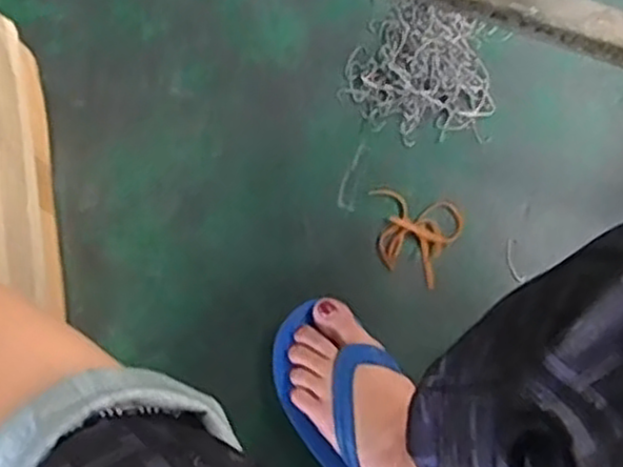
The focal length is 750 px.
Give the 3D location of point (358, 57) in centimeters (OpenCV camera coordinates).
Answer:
(4.5, -17.0, 72.5)

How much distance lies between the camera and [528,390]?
0.31 meters

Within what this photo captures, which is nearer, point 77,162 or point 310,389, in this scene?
point 310,389

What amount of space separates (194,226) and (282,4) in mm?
233

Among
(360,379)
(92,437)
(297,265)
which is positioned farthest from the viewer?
(297,265)

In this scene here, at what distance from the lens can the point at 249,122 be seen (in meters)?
0.72

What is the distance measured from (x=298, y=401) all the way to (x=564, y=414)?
35.4 centimetres

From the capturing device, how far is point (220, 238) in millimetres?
699

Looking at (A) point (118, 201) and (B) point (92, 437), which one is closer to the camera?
(B) point (92, 437)

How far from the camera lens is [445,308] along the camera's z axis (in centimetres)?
67.7

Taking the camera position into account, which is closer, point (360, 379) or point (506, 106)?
point (360, 379)

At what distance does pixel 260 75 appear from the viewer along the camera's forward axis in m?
0.72

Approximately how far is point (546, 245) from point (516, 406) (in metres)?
0.41

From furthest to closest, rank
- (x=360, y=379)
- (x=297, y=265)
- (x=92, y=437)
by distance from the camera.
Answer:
(x=297, y=265)
(x=360, y=379)
(x=92, y=437)

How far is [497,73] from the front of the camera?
0.72m

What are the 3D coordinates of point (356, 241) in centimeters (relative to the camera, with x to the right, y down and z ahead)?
(4.1, 0.7, 69.4)

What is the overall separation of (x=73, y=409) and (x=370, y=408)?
1.163 ft

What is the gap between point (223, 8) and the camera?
729 mm

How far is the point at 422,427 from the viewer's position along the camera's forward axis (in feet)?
1.52

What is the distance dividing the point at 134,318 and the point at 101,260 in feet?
0.21

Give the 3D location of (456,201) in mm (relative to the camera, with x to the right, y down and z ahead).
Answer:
(135, -30, 697)

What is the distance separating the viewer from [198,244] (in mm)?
698

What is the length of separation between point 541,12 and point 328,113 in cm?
22.3
